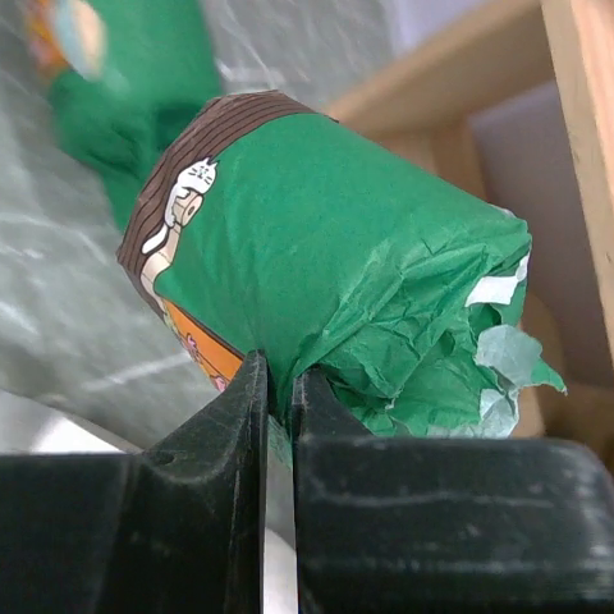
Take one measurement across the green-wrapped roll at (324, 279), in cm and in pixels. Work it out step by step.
Real size ≈ 13.4 cm
Edges: (145, 185), (523, 385)
Size in pixels = √((523 − 145)² + (385 − 185)²) = 428 px
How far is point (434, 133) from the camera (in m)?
0.464
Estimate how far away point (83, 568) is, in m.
0.029
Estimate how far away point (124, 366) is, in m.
0.375
